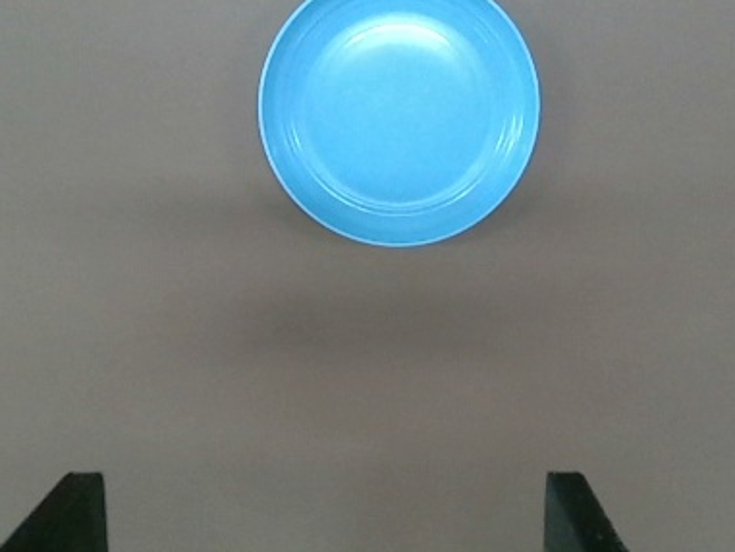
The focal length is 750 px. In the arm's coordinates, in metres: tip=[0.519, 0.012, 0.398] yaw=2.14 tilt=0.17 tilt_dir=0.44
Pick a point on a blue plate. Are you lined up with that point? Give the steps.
Blue plate: at (400, 89)
Going straight down, the gripper lands at: (371, 152)
Error right in the image ≈ 0.021 m
Error up in the image ≈ 0.045 m
Image right, in the arm's axes = (cos(yaw), sin(yaw)) = (cos(2.14), sin(2.14)) = (-0.539, 0.842)
Image up, in the arm's axes = (-sin(yaw), cos(yaw)) = (-0.842, -0.539)
Move = error right × image right + error up × image up = 0.021 × (-0.539, 0.842) + 0.045 × (-0.842, -0.539) = (-0.049, -0.007) m
New position = tip + move = (0.519, 0.012) + (-0.049, -0.007) = (0.470, 0.005) m
Length of the move = √((-0.049)² + (-0.007)²) = 0.049 m
Lined up (within 0.02 m)? 0.049 ≥ 0.02, so no
